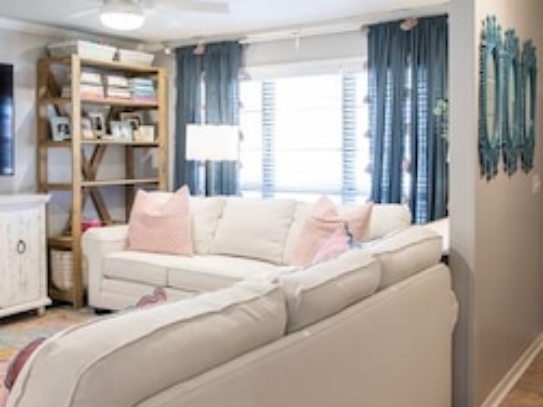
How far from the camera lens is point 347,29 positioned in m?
5.50

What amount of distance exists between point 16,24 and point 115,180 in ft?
5.43

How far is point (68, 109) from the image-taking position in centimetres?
532

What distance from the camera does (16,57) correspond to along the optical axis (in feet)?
17.0

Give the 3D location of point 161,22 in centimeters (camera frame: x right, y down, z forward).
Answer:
(-92, -149, 520)

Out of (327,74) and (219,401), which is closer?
(219,401)

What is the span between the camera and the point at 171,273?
15.0ft

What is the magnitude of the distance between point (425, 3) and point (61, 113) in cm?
306

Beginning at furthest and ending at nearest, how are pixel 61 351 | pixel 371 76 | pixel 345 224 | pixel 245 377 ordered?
pixel 371 76 → pixel 345 224 → pixel 245 377 → pixel 61 351

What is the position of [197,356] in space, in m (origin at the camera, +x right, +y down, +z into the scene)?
(-0.18, 0.35, 1.50)

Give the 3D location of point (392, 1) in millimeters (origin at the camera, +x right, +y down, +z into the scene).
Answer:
(861, -1491, 4854)

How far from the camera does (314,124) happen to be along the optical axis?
18.9 ft

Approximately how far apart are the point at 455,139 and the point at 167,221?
2.51m

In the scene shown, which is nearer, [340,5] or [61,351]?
[61,351]

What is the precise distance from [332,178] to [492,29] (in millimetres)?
2496

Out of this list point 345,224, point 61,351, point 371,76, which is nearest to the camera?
point 61,351

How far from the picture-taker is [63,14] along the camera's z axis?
484 cm

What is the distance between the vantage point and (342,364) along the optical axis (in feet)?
6.79

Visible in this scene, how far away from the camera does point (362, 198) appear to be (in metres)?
5.51

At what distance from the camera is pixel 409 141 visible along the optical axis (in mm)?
5143

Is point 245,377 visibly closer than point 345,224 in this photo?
Yes

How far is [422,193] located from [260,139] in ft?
5.28

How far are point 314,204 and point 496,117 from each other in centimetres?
159
